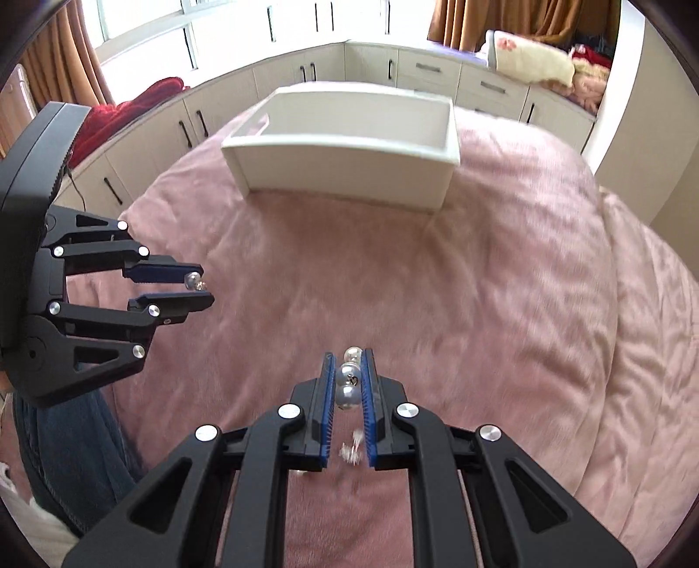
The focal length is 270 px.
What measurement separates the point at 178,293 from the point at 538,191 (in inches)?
16.30

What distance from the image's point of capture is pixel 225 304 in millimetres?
277

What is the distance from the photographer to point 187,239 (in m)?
0.326

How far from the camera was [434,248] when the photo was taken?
29.1cm

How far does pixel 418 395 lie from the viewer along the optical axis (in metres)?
0.217

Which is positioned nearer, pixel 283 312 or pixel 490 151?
pixel 283 312

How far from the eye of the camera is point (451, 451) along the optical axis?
55 mm

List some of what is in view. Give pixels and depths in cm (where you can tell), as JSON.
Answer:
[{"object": "pink blanket", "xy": [481, 306], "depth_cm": 23.9}, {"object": "red blanket", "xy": [127, 109]}, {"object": "pearl earring", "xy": [348, 385], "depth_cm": 10.6}, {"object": "white open box", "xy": [345, 144], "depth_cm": 25.5}]

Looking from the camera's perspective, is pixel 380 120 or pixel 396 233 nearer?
pixel 396 233

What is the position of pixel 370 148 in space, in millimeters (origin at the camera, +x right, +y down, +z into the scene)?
(22, -149, 253)

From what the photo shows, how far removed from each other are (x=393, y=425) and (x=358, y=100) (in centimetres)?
43.4

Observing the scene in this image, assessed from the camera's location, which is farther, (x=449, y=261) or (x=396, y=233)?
(x=396, y=233)

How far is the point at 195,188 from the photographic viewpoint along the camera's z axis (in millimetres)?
379

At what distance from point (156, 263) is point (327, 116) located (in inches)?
14.74

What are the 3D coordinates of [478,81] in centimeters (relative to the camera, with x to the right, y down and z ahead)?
(64.2, -104.1, 91.9)

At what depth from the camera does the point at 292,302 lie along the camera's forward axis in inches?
10.76

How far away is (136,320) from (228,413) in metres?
0.151

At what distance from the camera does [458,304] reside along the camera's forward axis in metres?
0.250
